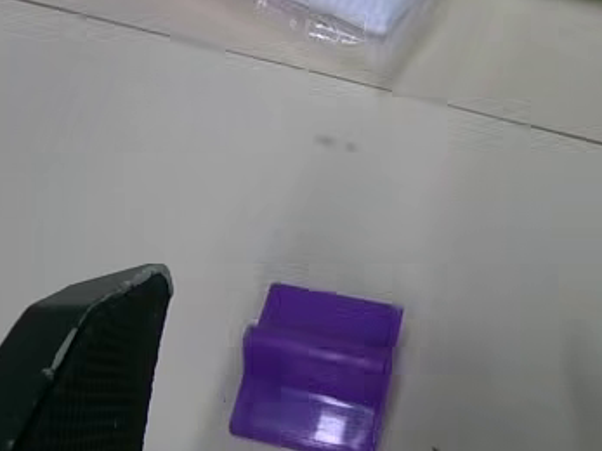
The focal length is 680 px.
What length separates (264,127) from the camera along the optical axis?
196mm

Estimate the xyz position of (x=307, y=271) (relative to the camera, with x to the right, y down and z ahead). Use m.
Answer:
(0.002, 0.011, 0.168)

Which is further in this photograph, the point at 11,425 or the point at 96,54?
the point at 96,54

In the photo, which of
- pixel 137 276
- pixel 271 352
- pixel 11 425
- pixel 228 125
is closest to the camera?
pixel 11 425

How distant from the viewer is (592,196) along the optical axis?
0.577ft

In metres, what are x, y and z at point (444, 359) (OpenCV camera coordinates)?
(0.033, 0.031, 0.153)

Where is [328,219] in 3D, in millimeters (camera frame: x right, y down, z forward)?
(7, -2, 177)

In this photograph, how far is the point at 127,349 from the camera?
3.30 inches

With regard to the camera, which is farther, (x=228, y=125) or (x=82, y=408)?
(x=228, y=125)

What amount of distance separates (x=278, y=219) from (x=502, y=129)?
0.069 metres

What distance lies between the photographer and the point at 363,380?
0.131 metres

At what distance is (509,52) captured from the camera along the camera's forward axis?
20.7cm

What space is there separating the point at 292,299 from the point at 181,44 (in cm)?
11.0

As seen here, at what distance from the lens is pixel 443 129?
192mm

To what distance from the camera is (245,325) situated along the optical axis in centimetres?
16.2

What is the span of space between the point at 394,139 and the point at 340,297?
67 mm

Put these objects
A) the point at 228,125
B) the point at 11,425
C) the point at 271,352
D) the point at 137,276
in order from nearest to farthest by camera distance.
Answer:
the point at 11,425 < the point at 137,276 < the point at 271,352 < the point at 228,125

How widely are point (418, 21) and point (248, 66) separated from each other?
5.6cm

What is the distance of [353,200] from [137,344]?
100mm

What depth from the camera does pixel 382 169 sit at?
0.185 m

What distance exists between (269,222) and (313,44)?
6.7 centimetres

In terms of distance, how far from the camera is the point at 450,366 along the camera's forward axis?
15.2 centimetres
